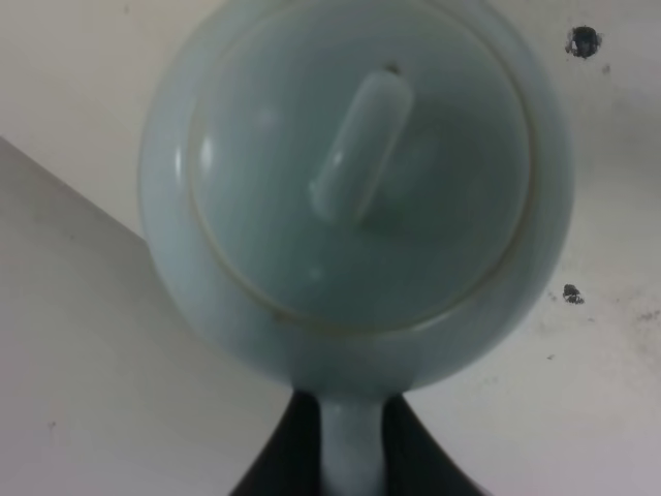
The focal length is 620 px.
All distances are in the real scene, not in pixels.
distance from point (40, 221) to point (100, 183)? 0.059 metres
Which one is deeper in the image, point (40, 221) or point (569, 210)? point (40, 221)
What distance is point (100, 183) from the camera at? 0.394 metres
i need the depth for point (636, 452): 0.323 metres
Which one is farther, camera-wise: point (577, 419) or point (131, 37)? point (577, 419)
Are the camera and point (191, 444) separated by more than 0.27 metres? yes
